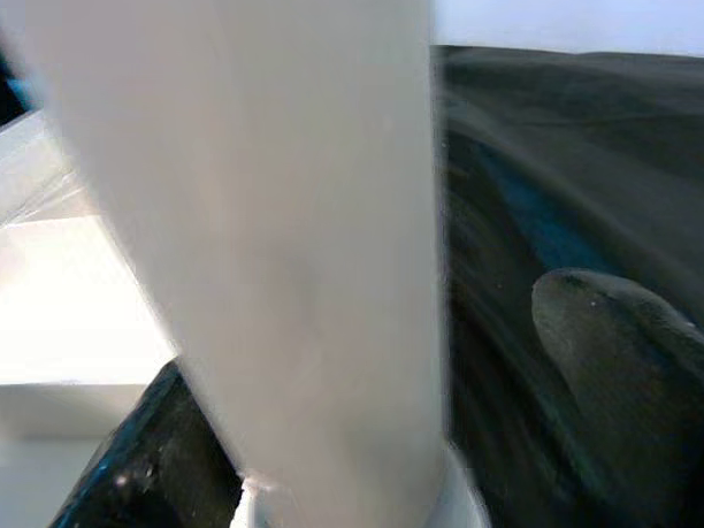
viewer distance to pixel column 158, row 423 - 65 millimetres
pixel column 595, row 374 depth value - 75 millimetres
depth to pixel column 212, row 467 - 71 millimetres
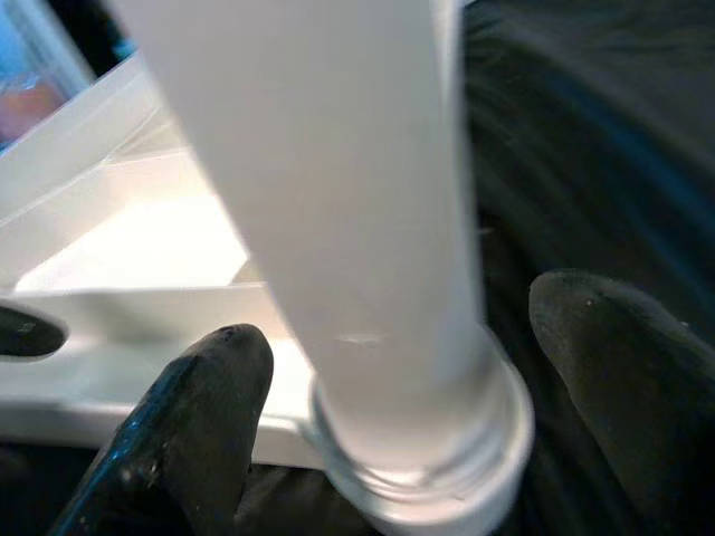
viewer distance to pixel column 637, row 372 - 68 millimetres
pixel column 673, row 460 depth value - 62 millimetres
depth to pixel column 331, row 399 - 115 millimetres
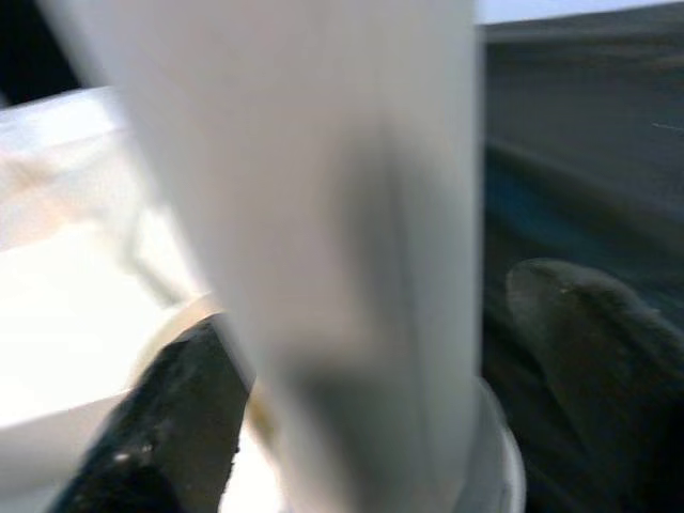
viewer distance to pixel column 535, row 322 - 88 millimetres
pixel column 595, row 281 depth value - 79 millimetres
depth to pixel column 640, row 393 - 62 millimetres
